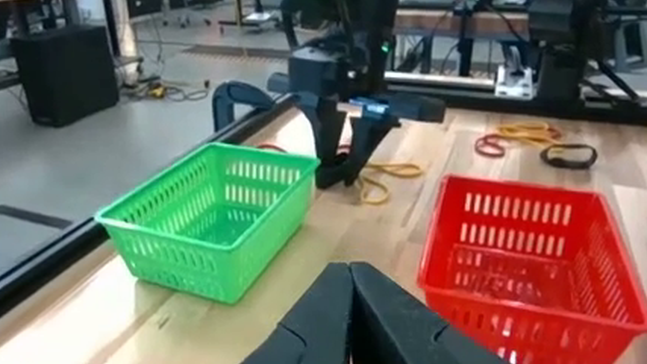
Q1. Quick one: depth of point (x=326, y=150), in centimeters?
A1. 49.6 cm

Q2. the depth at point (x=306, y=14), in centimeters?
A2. 42.7 cm

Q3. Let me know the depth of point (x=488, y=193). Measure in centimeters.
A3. 38.1 cm

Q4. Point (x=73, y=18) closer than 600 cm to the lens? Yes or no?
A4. yes

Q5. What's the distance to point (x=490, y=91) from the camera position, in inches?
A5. 29.9 in

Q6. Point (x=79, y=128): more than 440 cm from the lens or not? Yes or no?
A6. no

